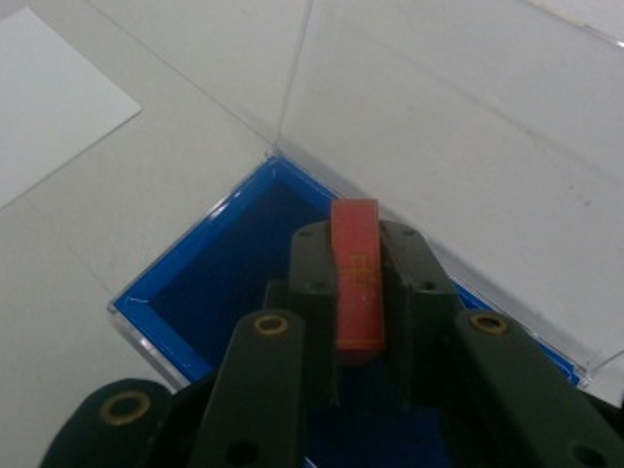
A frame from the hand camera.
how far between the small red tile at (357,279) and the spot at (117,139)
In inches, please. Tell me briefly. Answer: Somewhere around 5.9 in.
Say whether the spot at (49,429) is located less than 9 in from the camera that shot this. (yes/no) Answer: yes
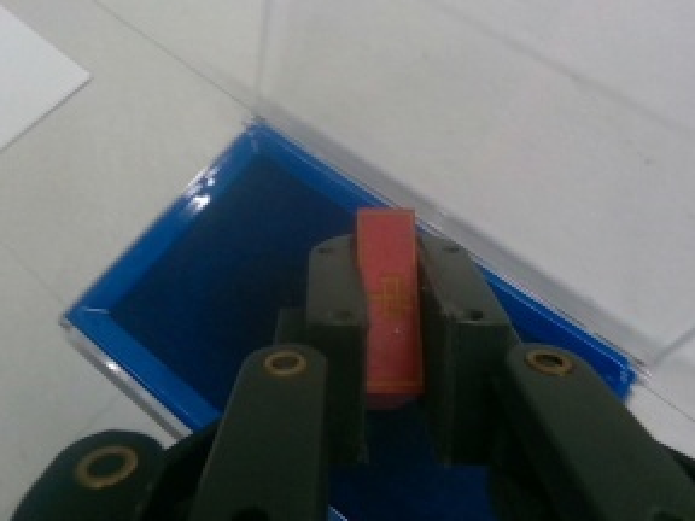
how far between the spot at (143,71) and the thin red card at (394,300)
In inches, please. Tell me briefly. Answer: Somewhere around 6.1 in.
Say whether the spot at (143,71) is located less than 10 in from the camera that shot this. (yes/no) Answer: yes
